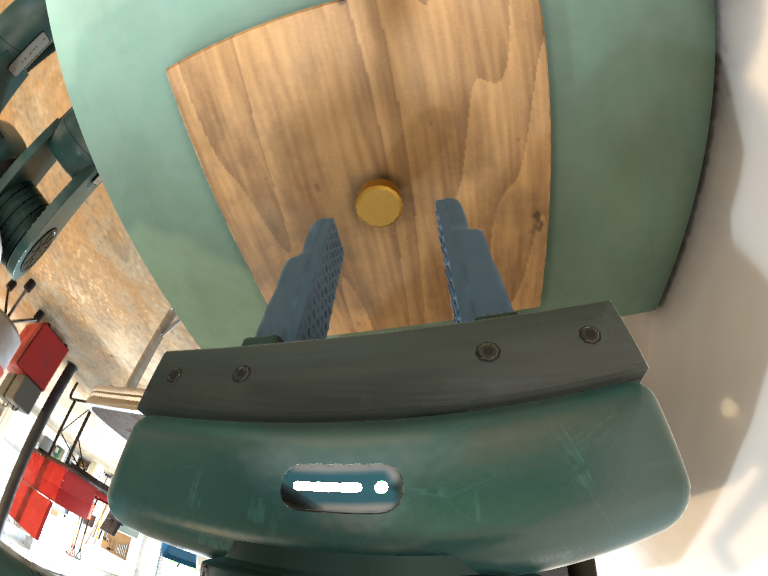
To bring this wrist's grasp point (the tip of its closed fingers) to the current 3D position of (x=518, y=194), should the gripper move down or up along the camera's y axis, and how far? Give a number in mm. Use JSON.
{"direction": "up", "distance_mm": 35}

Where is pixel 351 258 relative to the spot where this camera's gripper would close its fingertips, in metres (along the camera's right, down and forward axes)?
(-0.025, 0.006, 0.096)

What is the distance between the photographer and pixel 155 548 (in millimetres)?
4498

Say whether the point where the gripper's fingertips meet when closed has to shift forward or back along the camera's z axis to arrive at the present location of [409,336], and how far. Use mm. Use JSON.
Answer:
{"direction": "back", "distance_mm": 84}

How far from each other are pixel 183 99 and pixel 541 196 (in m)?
0.247

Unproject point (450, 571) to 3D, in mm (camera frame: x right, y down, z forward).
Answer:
(8, 36, 32)

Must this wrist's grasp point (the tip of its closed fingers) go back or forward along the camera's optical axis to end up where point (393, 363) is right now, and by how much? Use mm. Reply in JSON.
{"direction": "back", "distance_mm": 88}

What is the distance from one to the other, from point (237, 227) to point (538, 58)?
23.0 cm

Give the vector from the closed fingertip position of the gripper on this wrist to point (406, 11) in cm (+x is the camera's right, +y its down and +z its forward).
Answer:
(1.1, -12.2, -1.0)

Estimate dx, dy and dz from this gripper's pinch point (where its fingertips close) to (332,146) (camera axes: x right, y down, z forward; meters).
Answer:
(-0.033, -0.059, 0.043)

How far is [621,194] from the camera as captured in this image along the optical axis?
21.5 centimetres

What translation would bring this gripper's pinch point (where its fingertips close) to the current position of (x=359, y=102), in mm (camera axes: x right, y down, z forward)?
(-16, -80, 26)

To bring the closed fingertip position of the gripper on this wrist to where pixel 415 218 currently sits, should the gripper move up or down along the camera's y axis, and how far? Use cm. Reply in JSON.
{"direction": "up", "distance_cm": 2.0}

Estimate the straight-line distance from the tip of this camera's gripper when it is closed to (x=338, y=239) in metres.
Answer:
0.023

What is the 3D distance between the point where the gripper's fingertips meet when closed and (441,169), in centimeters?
7.8

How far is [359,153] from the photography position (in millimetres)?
196

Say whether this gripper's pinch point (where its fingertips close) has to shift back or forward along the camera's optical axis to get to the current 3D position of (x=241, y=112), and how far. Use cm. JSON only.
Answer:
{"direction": "forward", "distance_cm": 2.7}

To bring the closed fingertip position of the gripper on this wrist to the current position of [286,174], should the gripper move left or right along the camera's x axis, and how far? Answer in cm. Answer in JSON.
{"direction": "left", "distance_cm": 6.5}

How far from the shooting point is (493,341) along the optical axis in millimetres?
61

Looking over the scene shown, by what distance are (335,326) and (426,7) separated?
249 millimetres
